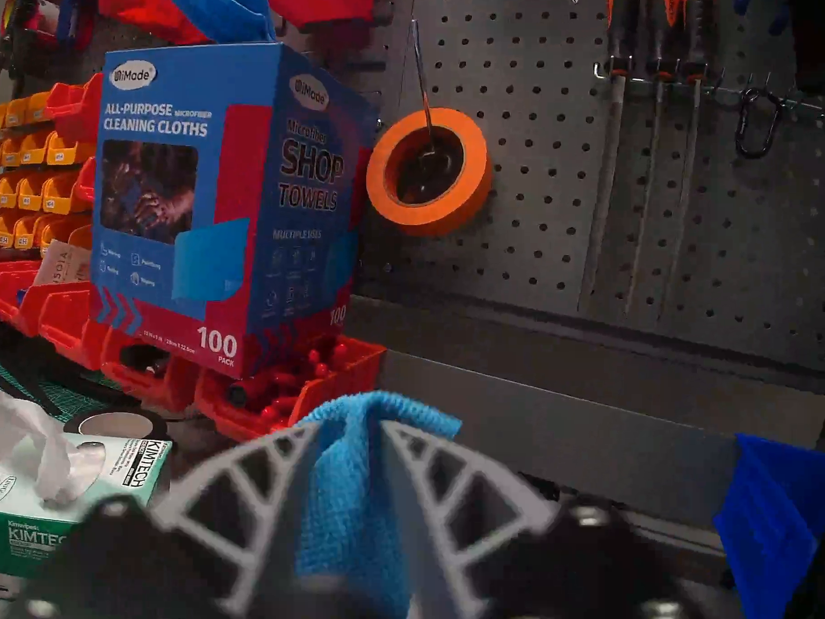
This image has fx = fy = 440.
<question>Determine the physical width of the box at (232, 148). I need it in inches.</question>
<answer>9.4 inches</answer>
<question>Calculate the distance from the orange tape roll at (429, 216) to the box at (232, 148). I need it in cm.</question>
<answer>17.8 centimetres</answer>
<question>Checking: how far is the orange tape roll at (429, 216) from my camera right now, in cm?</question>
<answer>38.7 centimetres</answer>
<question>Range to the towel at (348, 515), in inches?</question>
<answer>4.6 inches</answer>
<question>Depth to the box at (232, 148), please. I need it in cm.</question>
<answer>29.6 centimetres</answer>
